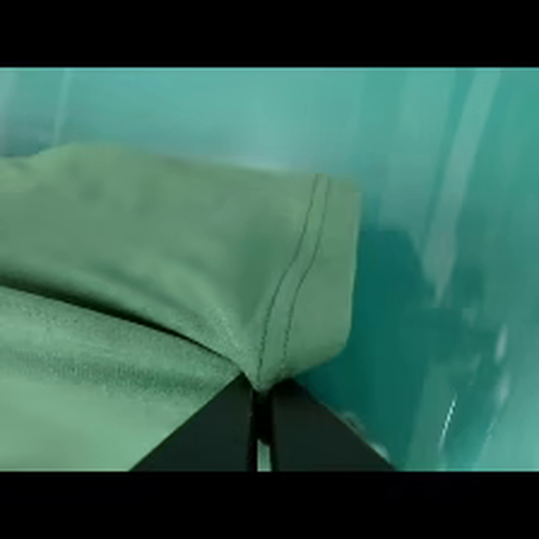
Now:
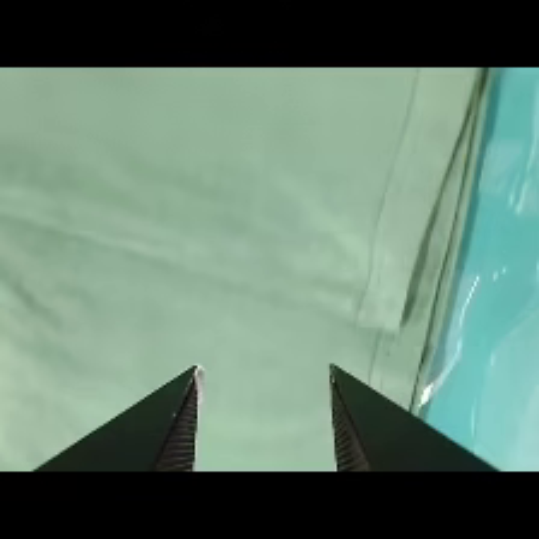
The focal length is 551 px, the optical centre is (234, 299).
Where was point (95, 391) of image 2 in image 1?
hidden
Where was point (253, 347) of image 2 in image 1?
hidden
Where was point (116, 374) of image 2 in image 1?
hidden
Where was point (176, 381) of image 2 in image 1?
on the gripper
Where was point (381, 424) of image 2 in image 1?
on the gripper
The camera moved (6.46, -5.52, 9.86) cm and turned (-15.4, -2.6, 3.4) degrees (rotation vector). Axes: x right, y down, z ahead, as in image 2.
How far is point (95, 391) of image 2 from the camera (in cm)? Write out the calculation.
In image 1: hidden, so can't triangulate
Estimated depth ≈ 35.9 cm
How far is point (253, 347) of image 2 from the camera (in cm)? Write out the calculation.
In image 1: hidden, so can't triangulate
Estimated depth ≈ 30.6 cm
